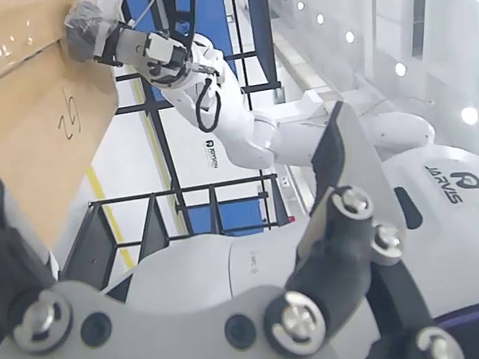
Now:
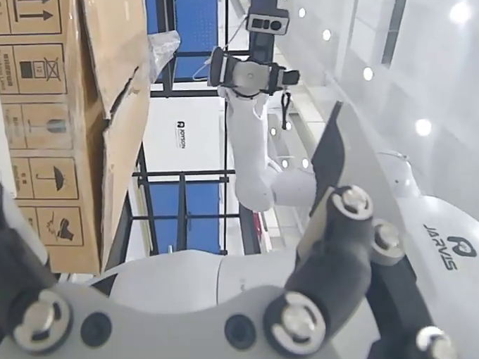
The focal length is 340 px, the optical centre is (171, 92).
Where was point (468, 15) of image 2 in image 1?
out of view
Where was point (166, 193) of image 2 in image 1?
[205, 216]
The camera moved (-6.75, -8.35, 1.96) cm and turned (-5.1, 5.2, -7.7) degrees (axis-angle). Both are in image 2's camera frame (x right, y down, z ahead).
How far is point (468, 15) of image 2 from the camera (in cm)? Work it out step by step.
Same point in image 1: out of view, so can't triangulate
Depth ≈ 426.6 cm
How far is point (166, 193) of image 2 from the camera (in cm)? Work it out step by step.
Same point in image 1: (205, 216)
Lens distortion: small
Corrected for the turn = (205, 216) rotated by (5.1, -5.2, 7.7) degrees = (159, 184)
Disparity in y = 184 − 193 = -9 px, too small to triangulate
Depth ≈ 359.2 cm
